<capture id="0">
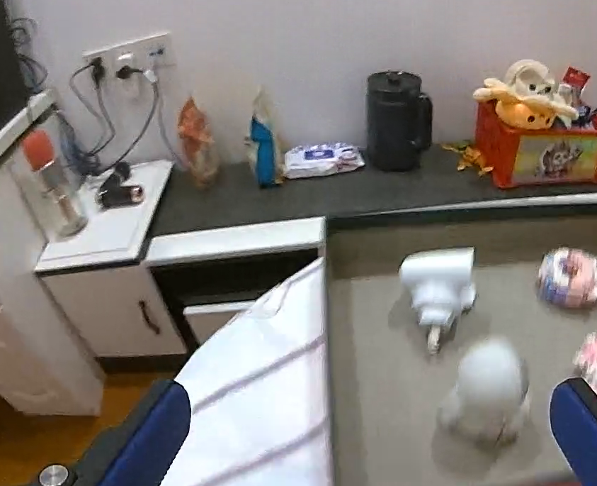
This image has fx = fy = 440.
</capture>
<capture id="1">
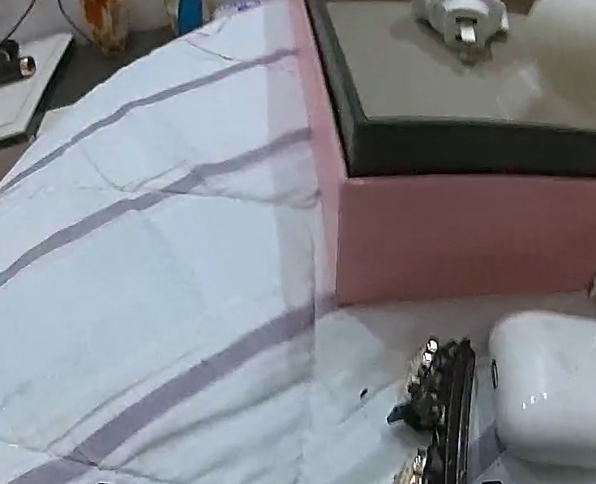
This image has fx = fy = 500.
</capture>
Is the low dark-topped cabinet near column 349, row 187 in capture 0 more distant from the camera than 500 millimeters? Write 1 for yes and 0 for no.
1

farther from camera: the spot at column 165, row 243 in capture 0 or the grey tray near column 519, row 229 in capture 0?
the spot at column 165, row 243 in capture 0

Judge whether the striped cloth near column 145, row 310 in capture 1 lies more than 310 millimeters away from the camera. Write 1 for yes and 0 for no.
0

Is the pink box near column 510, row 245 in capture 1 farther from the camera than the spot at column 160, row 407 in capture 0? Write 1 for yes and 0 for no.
1

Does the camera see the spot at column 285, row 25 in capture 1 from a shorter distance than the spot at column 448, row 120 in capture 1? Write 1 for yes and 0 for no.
0

